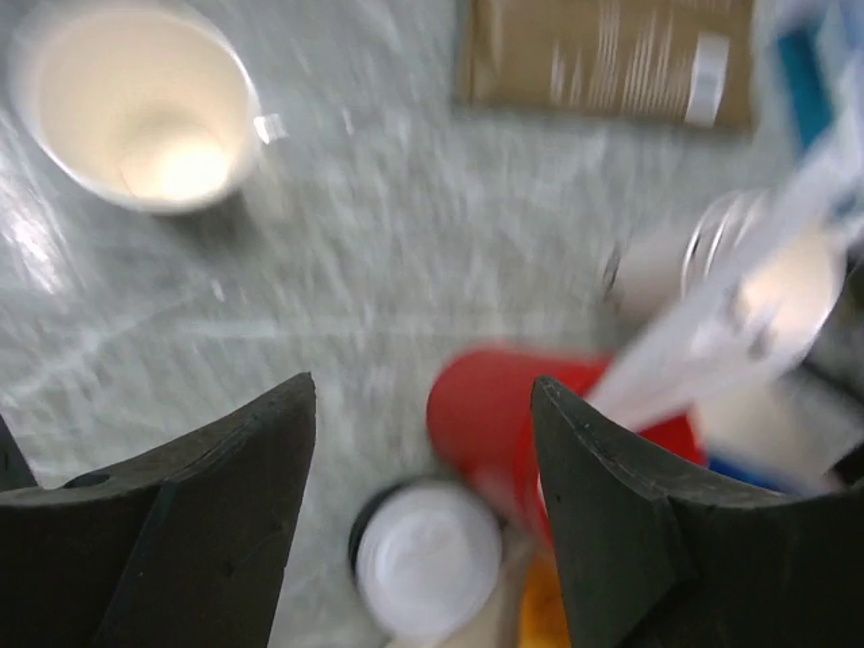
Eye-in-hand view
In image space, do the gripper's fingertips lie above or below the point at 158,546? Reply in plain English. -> The gripper's fingertips appear above the point at 158,546 in the image.
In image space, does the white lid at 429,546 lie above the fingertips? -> No.
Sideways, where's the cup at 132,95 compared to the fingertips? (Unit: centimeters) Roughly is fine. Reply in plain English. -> Around 16 centimeters left.
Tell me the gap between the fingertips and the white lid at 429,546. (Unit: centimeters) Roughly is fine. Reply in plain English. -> I'd put it at 24 centimeters.
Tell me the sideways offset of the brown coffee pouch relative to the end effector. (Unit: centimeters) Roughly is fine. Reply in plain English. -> Something like 16 centimeters right.
